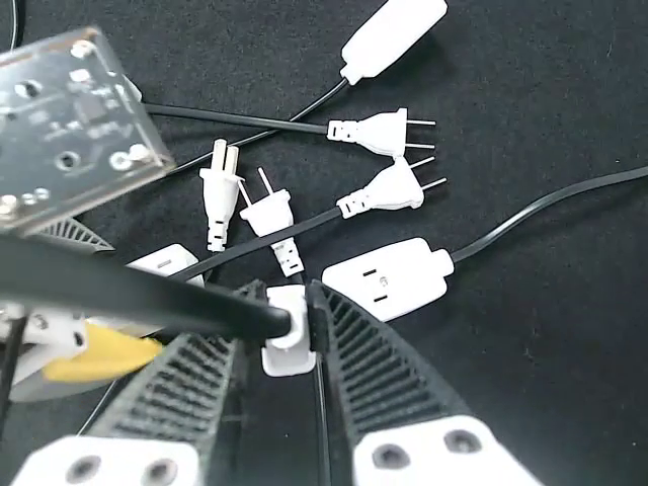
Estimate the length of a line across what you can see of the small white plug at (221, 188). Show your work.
Physical span ≈ 4.7 cm
Edge pixels: (217, 140), (226, 236)
Span in pixels = √((226 - 217)² + (236 - 140)²) = 96 px
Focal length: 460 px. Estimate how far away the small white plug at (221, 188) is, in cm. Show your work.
Distance = focal length · physical span / span in pixels = 460 · 4.7 / 96 = 22.5 cm
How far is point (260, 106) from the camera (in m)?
0.245
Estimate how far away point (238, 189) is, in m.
0.227
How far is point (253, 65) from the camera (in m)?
0.251
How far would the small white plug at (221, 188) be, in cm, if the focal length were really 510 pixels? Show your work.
Distance = focal length · physical span / span in pixels = 510 · 4.7 / 96 = 25.0 cm
